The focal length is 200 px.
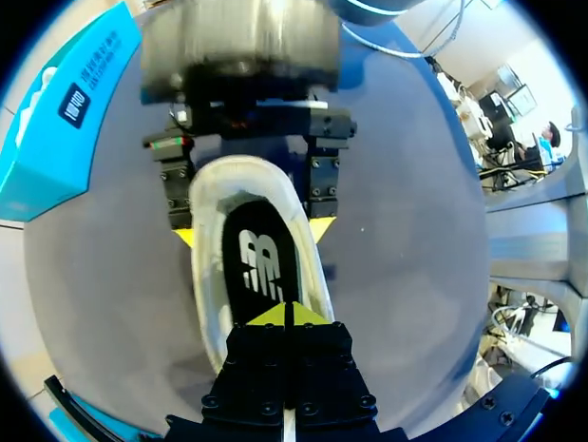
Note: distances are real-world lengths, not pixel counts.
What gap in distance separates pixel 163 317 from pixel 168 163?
16.0 cm

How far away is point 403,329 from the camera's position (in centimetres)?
19.9

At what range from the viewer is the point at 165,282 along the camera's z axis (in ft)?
0.549

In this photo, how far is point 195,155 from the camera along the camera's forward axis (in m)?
0.187

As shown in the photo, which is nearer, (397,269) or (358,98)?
(397,269)

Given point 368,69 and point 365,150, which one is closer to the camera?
point 365,150

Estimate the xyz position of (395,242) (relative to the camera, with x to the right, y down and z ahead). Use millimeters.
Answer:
(116, 24, 208)

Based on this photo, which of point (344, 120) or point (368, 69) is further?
point (368, 69)

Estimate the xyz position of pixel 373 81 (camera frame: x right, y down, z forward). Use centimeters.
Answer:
(12.3, -21.5, 23.7)

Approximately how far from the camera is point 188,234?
12.8 cm

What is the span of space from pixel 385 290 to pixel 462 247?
164 mm

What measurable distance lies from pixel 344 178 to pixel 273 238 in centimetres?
11.0

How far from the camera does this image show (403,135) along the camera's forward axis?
230 millimetres

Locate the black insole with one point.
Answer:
(259, 264)

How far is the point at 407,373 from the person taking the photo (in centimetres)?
19.4

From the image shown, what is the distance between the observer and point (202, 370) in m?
0.160

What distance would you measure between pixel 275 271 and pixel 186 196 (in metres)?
0.083

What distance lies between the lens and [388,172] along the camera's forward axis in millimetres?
217
